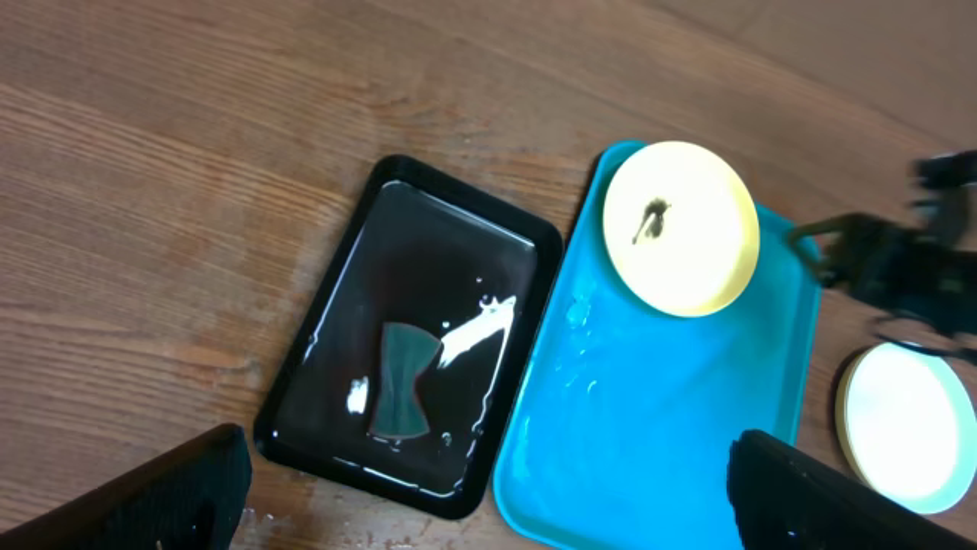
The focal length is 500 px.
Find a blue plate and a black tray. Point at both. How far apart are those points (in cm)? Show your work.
Blue plate: pixel (649, 384), depth ≈ 49.8 cm
Black tray: pixel (443, 252), depth ≈ 46.5 cm
Difference across the image ≈ 24.2 cm
Depth difference = 49.8 − 46.5 = 3.3 cm
Distance = √(difference across the image² + depth difference²) = √(24.2² + 3.3²) = 24.4 cm
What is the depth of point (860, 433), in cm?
54.4
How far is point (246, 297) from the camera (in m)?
0.414
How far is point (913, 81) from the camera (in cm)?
71.9
